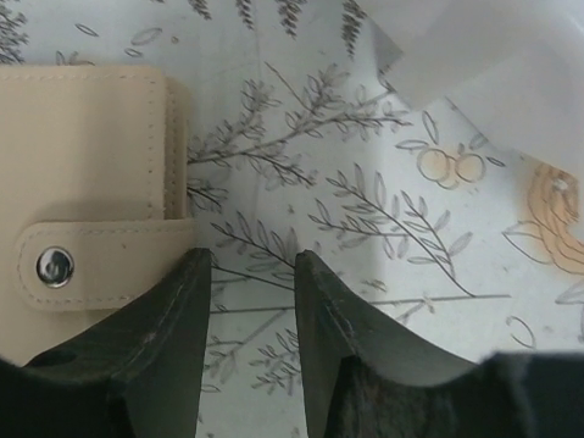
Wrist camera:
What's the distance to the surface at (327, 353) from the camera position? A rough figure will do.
8 cm

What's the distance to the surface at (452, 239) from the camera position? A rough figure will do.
16 cm

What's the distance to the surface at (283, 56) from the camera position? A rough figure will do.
15 cm

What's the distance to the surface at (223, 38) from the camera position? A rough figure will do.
15 cm

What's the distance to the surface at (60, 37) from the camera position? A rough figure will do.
15 cm

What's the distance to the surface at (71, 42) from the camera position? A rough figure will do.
15 cm

